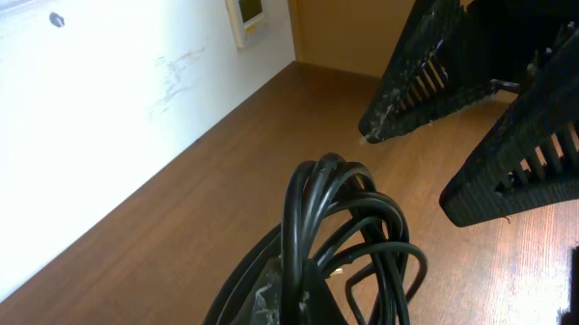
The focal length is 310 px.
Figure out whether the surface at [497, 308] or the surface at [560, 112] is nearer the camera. The surface at [560, 112].
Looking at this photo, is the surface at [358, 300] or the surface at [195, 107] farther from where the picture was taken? The surface at [195, 107].
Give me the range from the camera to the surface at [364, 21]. About 800 mm.
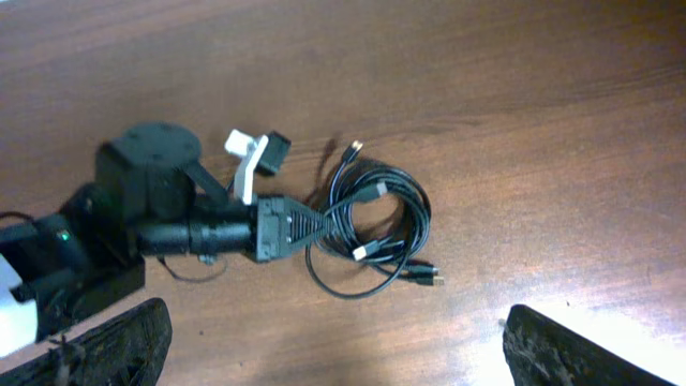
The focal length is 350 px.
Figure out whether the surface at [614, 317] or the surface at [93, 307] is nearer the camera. The surface at [93, 307].
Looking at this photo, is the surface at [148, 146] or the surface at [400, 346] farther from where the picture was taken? The surface at [400, 346].
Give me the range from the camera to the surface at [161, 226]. About 279 mm.
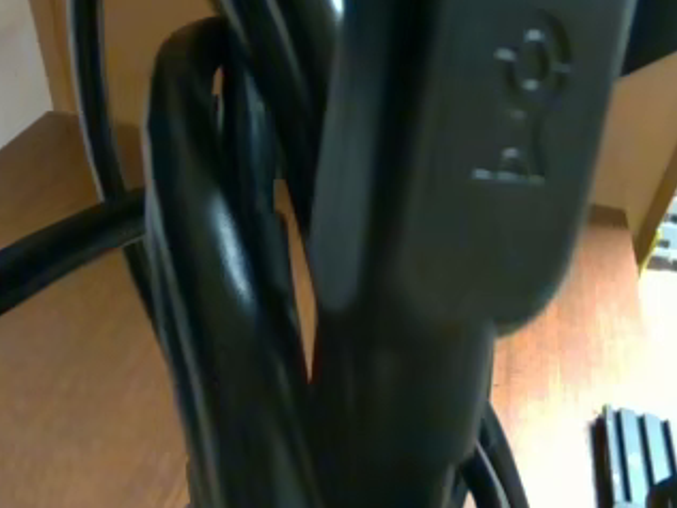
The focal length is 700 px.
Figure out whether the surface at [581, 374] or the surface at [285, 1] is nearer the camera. The surface at [285, 1].
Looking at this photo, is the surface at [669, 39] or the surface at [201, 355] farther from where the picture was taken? The surface at [669, 39].
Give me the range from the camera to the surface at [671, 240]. About 2073 mm.
